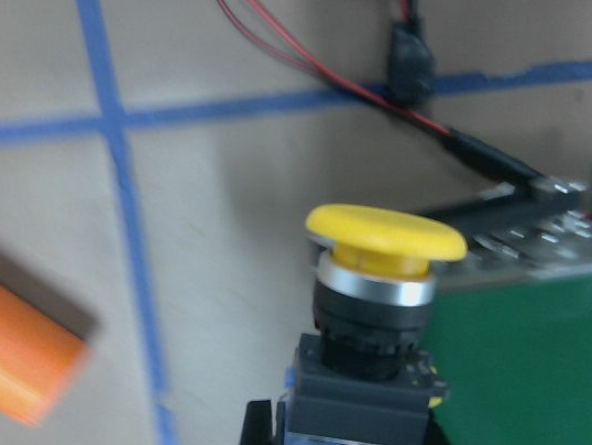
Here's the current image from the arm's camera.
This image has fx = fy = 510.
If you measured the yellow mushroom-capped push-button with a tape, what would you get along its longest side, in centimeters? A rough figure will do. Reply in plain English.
The estimate for the length of the yellow mushroom-capped push-button is 4 centimetres.
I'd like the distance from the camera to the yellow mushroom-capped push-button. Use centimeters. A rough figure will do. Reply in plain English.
Measured from the camera, the yellow mushroom-capped push-button is 12 centimetres away.
